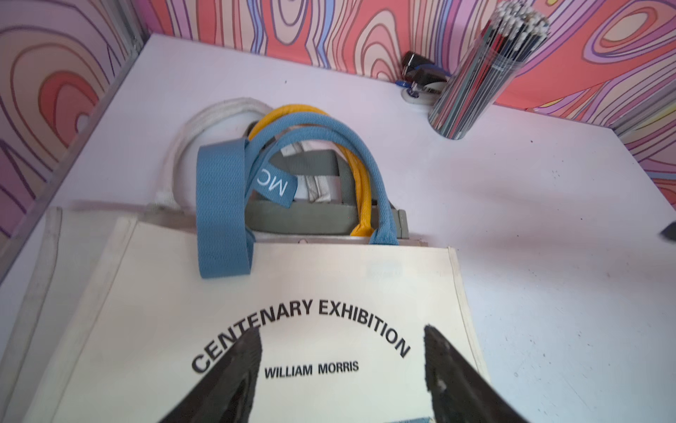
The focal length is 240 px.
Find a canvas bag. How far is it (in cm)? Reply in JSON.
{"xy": [341, 306], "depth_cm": 22.9}
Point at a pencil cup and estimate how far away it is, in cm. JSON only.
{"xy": [489, 69], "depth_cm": 36.1}
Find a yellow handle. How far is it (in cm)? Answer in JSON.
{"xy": [362, 230], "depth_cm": 27.8}
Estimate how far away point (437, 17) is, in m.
0.449
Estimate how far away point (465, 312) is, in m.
0.257
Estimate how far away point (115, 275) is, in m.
0.185
